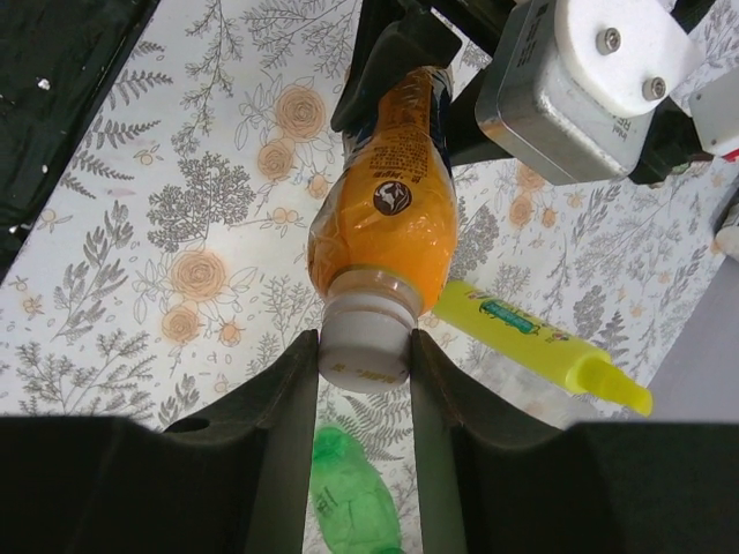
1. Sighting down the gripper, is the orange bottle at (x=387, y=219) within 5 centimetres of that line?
yes
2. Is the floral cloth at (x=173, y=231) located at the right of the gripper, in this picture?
no
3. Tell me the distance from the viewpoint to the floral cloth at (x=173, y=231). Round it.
33 centimetres
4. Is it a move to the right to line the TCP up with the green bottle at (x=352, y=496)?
no
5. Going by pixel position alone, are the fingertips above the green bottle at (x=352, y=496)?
yes
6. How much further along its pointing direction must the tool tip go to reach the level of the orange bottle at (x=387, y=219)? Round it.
4 centimetres
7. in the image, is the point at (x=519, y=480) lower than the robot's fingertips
yes
